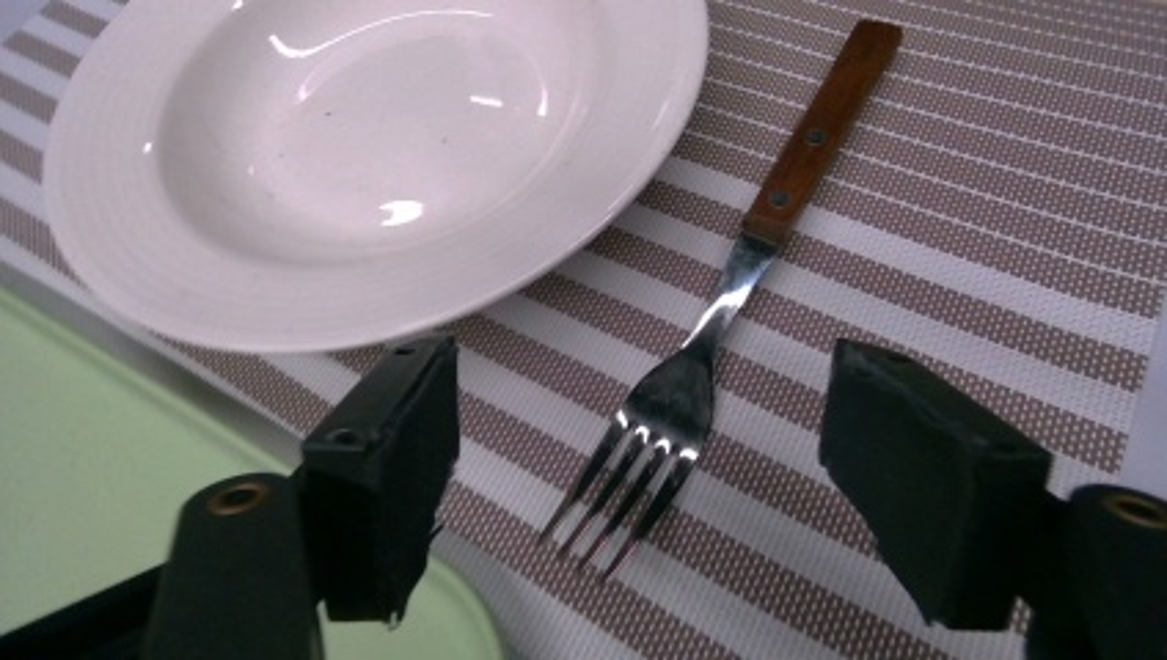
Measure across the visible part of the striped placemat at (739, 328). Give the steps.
Actual size ≈ 19.0 cm
Edges: (450, 328), (1154, 328)
Size in pixels = 1154 - 450 = 704 px
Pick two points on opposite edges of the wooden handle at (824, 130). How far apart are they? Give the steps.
Actual size ≈ 1.4 cm
Edges: (803, 119), (844, 142)
Size in pixels = sqrt((844 - 803)^2 + (142 - 119)^2) = 47 px
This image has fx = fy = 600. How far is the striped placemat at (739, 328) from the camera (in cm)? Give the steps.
Distance from the camera = focal length * actual size / size in pixels = 600 * 19.0 / 704 = 16.2 cm
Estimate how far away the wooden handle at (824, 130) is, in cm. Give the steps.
Distance from the camera = focal length * actual size / size in pixels = 600 * 1.4 / 47 = 17.9 cm
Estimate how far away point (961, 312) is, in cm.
16.3
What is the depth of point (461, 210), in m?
0.191
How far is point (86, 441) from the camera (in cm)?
17.8
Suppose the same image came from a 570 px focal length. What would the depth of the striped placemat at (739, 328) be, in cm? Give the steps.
Distance from the camera = focal length * actual size / size in pixels = 570 * 19.0 / 704 = 15.4 cm
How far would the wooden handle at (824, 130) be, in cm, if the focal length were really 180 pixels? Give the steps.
Distance from the camera = focal length * actual size / size in pixels = 180 * 1.4 / 47 = 5.4 cm
